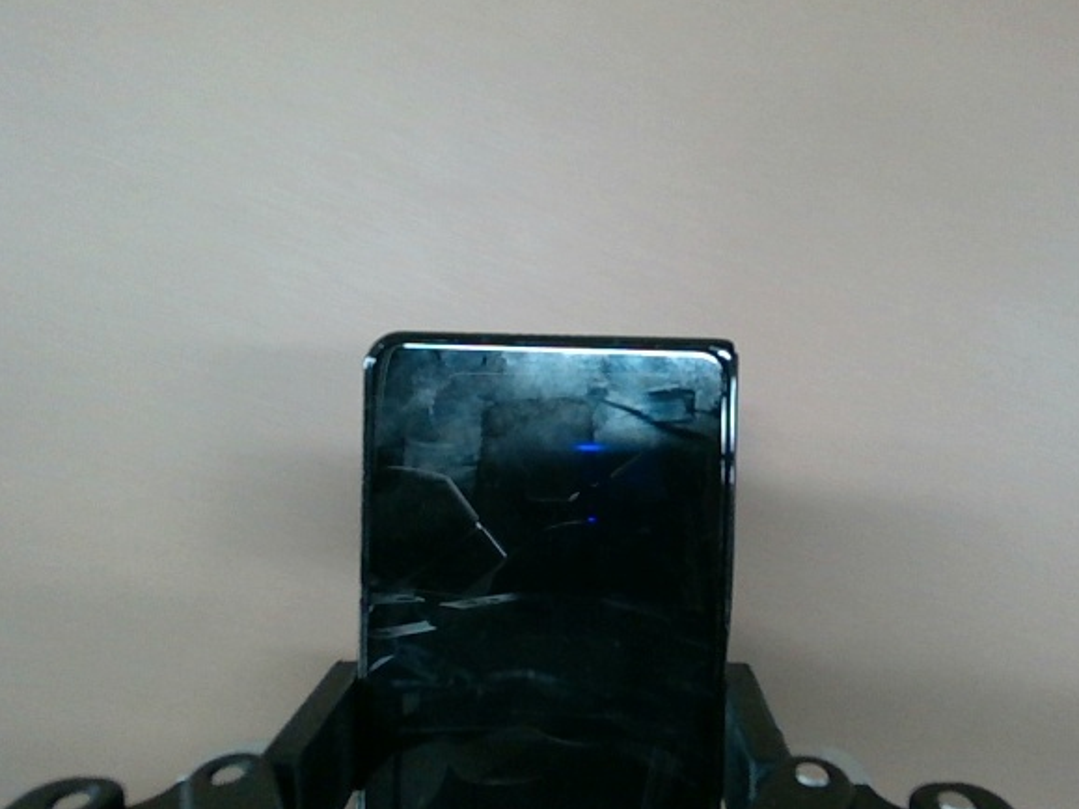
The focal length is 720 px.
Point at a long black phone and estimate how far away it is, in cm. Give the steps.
Position in the image: (550, 476)
Opposite edges: (363, 594), (730, 602)
Size in the image = sqrt((730 - 363)^2 + (602 - 594)^2) = 367 px
Actual size: about 6.7 cm
Depth = focal length * actual size / size in the image = 720 * 6.7 / 367 = 13.1 cm
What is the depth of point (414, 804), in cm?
13.0
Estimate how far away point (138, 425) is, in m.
0.20
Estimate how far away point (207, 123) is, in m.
0.20
